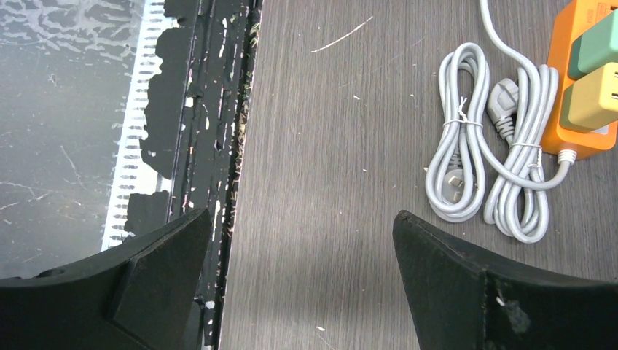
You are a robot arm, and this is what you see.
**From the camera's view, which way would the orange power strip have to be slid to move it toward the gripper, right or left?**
left

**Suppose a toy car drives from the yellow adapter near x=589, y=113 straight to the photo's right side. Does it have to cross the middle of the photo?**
no

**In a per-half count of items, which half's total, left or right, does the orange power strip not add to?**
left

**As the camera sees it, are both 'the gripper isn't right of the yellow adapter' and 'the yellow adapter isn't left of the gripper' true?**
yes

